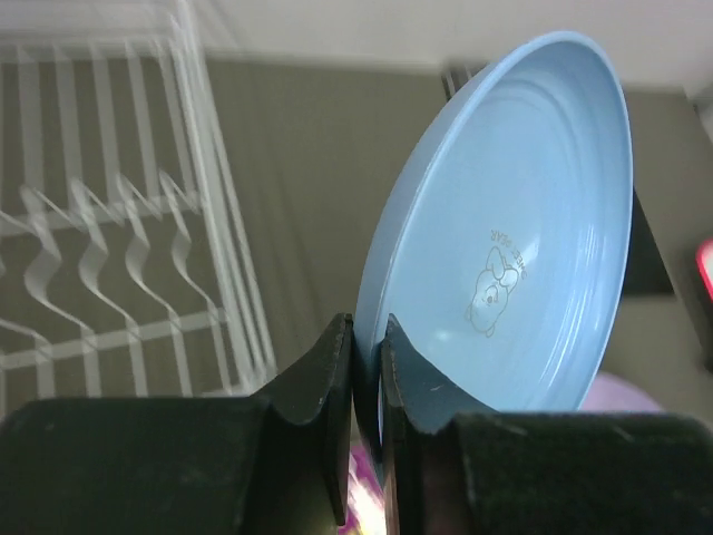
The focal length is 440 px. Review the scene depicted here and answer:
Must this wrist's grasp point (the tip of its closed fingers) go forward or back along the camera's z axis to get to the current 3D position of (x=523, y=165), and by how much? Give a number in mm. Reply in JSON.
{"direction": "forward", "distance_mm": 37}

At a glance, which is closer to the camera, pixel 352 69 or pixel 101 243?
pixel 101 243

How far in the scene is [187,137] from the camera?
43.1cm

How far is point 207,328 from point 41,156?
0.217 m

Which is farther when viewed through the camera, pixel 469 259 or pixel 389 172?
pixel 389 172

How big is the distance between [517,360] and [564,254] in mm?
61

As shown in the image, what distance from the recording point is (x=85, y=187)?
0.383m

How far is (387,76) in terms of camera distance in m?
0.530

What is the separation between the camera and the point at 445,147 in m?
0.118

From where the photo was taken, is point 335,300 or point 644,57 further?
point 644,57

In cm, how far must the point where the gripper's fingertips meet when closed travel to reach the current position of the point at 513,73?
10.5

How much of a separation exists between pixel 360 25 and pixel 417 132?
13.4cm

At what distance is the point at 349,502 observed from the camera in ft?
1.044

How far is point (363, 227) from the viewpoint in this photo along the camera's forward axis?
440 mm

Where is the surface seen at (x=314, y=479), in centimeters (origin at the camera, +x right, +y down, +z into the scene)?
(-0.7, 3.0, 6.1)

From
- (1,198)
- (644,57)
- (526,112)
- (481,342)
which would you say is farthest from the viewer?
(644,57)

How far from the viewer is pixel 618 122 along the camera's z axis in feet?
0.639

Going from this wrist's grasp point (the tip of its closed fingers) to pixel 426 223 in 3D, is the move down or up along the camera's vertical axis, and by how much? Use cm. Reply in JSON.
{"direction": "up", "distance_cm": 3.5}

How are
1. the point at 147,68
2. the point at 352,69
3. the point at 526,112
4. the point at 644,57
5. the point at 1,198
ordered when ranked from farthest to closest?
the point at 644,57 > the point at 352,69 > the point at 147,68 > the point at 1,198 > the point at 526,112

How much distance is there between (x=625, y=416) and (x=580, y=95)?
186 millimetres

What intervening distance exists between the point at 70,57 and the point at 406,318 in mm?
470

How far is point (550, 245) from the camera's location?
0.219 meters

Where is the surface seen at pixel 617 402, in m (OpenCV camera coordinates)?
(0.234, 0.123, 0.394)

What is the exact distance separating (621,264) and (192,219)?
0.343 m

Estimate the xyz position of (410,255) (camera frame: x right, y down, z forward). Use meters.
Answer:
(0.017, -0.004, 0.151)

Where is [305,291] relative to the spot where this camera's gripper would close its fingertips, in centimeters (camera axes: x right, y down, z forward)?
(-5.3, 0.2, 25.1)

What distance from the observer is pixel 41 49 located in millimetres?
425
